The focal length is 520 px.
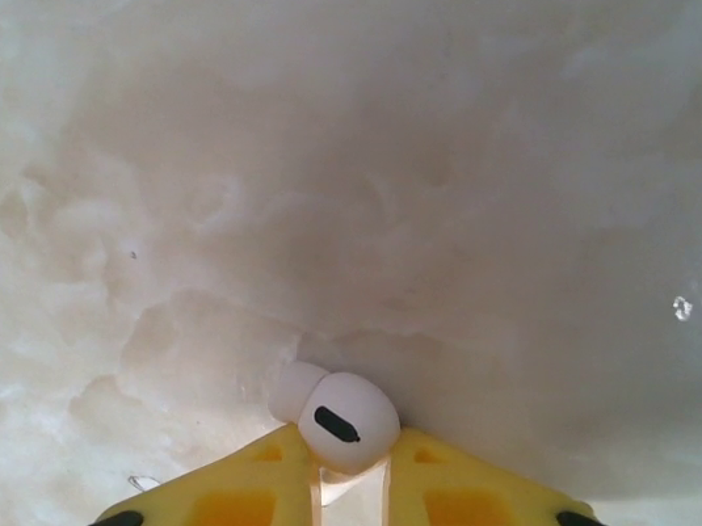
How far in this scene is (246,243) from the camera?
8.6 cm

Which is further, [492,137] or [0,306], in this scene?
[0,306]

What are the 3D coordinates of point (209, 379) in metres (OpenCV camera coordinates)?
(-0.027, 0.023, 0.100)

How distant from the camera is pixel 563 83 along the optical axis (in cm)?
6.4

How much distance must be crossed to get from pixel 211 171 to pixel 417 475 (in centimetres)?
5.5

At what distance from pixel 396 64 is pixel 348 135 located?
12mm

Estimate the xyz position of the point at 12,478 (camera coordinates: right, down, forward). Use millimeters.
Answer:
(-88, 56, 133)

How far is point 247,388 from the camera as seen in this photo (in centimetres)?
9.8

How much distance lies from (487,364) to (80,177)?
76mm

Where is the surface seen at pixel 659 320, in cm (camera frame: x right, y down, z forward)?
(4.3, 0.8, 7.2)

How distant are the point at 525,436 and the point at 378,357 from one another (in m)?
0.03

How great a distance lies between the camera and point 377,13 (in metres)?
0.07

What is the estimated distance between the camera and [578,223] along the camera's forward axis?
0.229 ft

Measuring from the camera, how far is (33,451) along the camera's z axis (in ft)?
0.41

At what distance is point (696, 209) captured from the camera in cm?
6.5

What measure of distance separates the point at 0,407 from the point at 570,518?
126mm

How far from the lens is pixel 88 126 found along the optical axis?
0.09 metres

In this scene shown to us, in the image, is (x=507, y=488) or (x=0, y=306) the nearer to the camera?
(x=507, y=488)

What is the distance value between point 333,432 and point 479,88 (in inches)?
2.20

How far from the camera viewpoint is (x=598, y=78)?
62 millimetres

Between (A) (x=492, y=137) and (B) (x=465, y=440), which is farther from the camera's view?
(B) (x=465, y=440)
